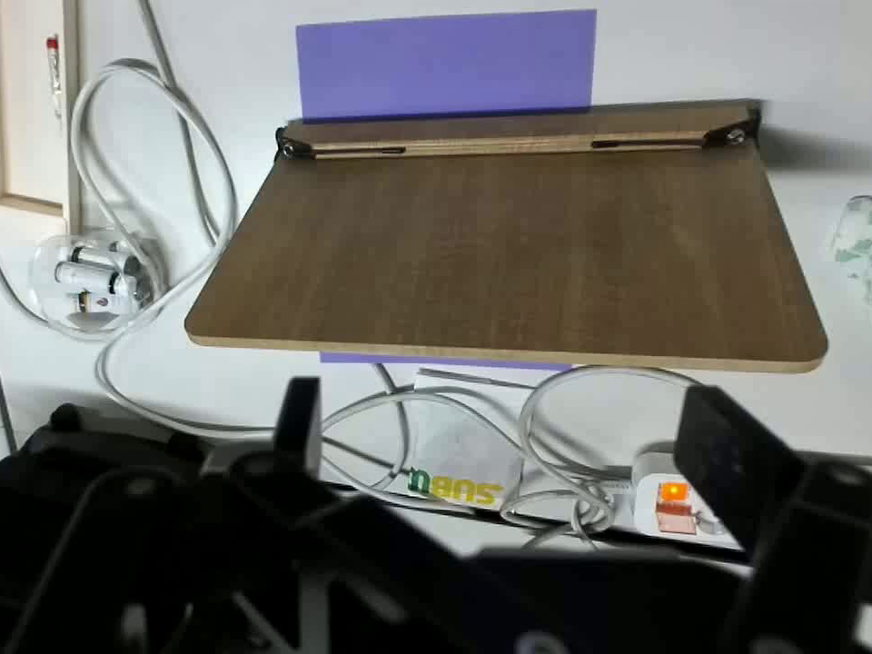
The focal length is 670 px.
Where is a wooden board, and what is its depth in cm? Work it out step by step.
Pixel: (534, 257)
Endpoints: (235, 236), (795, 258)
Apparent size = √((795 − 235)² + (258 − 236)²) = 560 px
Physical size ≈ 39.4 cm
Depth = focal length × physical size ÷ apparent size = 670 × 39.4 ÷ 560 = 47.1 cm
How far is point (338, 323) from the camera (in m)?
0.440
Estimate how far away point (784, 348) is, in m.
0.371
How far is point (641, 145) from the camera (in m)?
0.532
